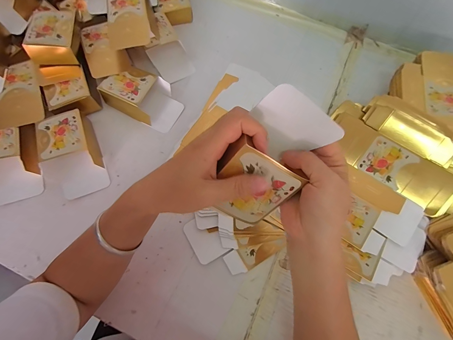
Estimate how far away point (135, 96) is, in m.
0.421
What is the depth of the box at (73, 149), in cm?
39.9
